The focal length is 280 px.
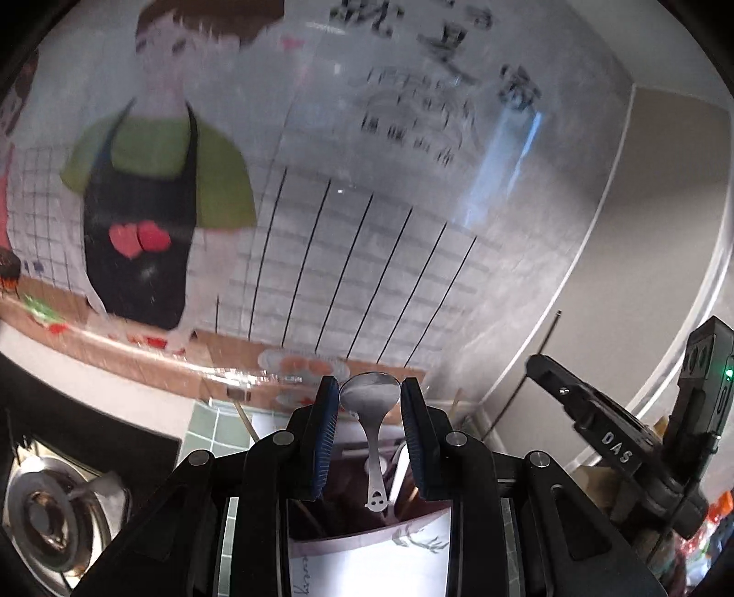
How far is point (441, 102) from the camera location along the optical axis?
201 millimetres

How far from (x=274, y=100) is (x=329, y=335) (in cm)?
25.2

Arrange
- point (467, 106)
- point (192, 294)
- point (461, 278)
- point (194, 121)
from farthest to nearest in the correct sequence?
point (461, 278)
point (192, 294)
point (467, 106)
point (194, 121)

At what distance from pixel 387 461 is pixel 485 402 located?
267 millimetres

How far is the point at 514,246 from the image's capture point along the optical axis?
0.977 feet

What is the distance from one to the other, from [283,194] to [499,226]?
0.23m

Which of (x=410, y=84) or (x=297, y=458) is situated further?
(x=410, y=84)

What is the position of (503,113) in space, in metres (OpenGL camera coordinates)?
(0.137, 0.199, -0.210)

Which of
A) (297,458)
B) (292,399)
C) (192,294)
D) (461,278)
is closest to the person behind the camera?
(297,458)

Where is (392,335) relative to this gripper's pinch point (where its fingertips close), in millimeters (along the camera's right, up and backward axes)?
(29, 5, -207)

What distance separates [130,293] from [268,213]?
19.9 cm

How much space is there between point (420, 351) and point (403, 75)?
12.48 inches

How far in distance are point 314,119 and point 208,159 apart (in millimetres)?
101

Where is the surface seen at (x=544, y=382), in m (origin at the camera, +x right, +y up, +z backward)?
(0.119, -0.049, -0.160)

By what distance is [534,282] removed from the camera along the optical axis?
1.094ft

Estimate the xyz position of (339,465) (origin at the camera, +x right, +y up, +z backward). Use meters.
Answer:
(-0.027, -0.145, -0.235)

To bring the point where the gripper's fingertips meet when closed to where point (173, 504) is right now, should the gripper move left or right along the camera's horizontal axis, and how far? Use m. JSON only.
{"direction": "left", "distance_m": 0.047}

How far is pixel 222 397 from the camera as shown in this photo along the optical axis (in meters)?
0.33

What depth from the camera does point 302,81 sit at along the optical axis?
0.575 feet

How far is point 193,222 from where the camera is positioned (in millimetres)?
224

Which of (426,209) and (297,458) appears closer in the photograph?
(297,458)

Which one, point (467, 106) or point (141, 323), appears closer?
point (467, 106)

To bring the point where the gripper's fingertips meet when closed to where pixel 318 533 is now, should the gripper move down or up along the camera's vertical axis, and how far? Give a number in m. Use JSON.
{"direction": "down", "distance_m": 0.138}

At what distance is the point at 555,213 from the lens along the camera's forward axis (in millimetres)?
281

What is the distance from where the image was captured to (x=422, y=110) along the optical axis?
205mm

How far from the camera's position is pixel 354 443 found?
0.856ft

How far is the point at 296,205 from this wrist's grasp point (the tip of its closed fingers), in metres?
0.18
